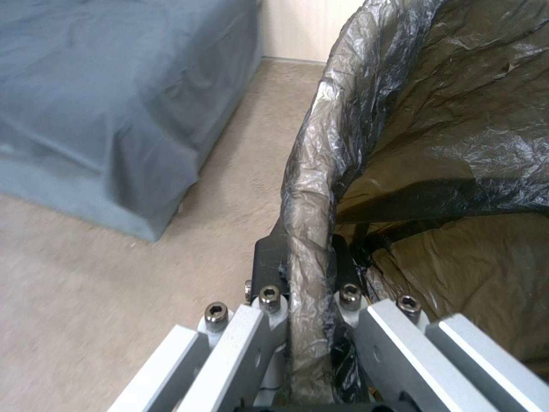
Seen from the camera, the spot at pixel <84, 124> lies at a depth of forty-nine centimetres.
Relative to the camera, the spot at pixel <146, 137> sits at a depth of fifty-two centimetres.
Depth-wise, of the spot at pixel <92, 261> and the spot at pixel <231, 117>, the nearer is the spot at pixel <92, 261>.
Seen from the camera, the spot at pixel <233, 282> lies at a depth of sixty-three centimetres.
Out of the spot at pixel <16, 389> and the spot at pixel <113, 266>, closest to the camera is the spot at pixel <16, 389>.
